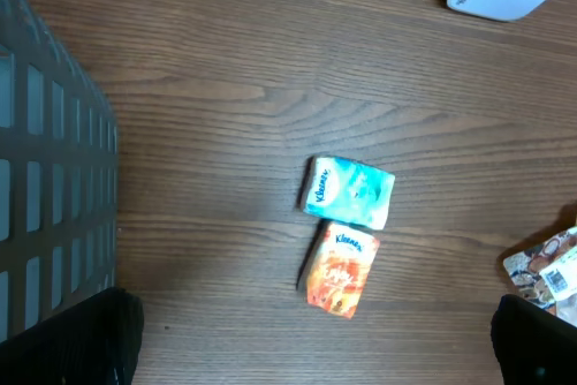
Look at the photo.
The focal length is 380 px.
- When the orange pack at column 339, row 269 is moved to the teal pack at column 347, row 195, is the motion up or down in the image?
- Up.
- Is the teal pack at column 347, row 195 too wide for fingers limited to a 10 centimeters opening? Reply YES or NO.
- NO.
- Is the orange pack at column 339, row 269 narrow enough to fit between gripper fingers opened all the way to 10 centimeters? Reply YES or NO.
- YES.
